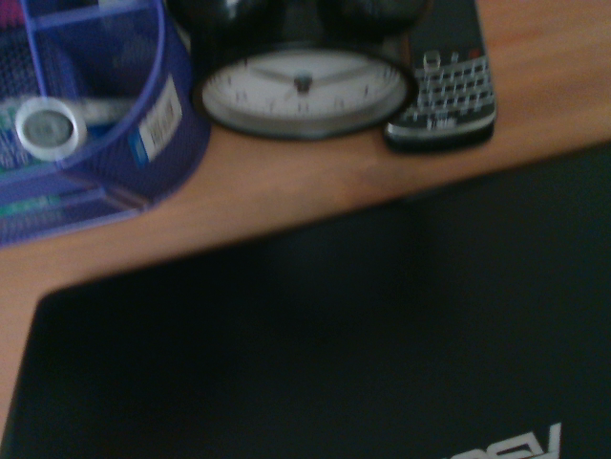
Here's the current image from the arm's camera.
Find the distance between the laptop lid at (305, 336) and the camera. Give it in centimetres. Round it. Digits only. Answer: 25
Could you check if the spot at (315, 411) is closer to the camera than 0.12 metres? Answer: No.
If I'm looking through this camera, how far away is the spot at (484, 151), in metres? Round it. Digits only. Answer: 0.29
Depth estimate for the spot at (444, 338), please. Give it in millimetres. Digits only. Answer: 246
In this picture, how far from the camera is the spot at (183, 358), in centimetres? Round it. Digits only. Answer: 25
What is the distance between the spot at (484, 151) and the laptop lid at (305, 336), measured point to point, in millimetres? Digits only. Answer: 131
